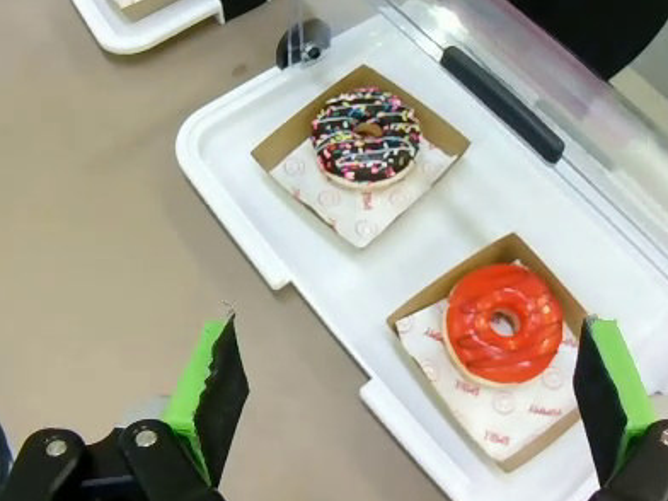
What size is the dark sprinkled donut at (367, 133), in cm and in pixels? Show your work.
Physical size ≈ 9.1 cm
Edge pixels: (315, 152), (419, 123)
Size in pixels = √((419 - 315)² + (152 - 123)²) = 108 px
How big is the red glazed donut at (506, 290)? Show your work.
Physical size ≈ 9.1 cm
Edge pixels: (504, 264), (504, 384)
Size in pixels = 384 - 264 = 120 px
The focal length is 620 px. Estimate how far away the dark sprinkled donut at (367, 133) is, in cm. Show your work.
Depth = focal length × physical size / size in pixels = 620 × 9.1 / 108 = 52.2 cm
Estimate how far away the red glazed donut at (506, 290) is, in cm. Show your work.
Depth = focal length × physical size / size in pixels = 620 × 9.1 / 120 = 47.0 cm
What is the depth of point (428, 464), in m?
0.394
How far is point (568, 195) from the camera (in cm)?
54.5
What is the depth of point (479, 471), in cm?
40.2
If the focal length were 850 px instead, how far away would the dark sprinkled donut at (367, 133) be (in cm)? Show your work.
Depth = focal length × physical size / size in pixels = 850 × 9.1 / 108 = 71.6 cm
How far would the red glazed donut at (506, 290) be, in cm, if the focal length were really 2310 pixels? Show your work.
Depth = focal length × physical size / size in pixels = 2310 × 9.1 / 120 = 175.2 cm
